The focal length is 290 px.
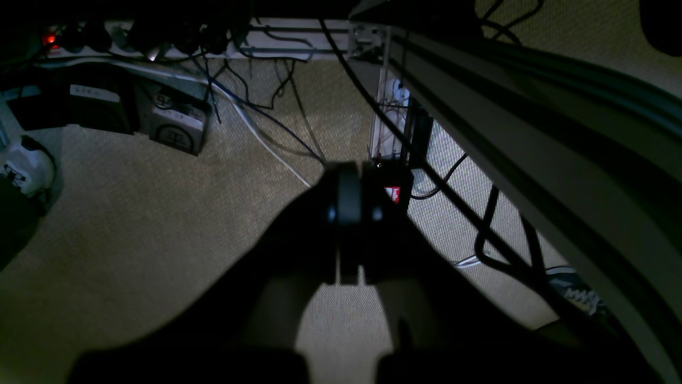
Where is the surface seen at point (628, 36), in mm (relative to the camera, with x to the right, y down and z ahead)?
(478, -270, 480)

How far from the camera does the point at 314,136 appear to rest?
55.0 cm

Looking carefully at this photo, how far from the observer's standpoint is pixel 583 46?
48.8cm

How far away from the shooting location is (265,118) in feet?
1.728

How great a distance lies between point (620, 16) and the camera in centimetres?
46.9

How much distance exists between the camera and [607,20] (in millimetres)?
471

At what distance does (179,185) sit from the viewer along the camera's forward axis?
578mm

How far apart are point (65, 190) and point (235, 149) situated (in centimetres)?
37.4

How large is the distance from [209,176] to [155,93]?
0.167 m

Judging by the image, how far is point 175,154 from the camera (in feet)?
1.786

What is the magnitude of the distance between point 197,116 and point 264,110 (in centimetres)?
12.0

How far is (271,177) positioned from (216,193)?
12.2cm

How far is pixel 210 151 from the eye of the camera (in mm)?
542

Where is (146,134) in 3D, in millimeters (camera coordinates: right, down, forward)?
(-368, -112, 528)

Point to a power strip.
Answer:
(160, 45)
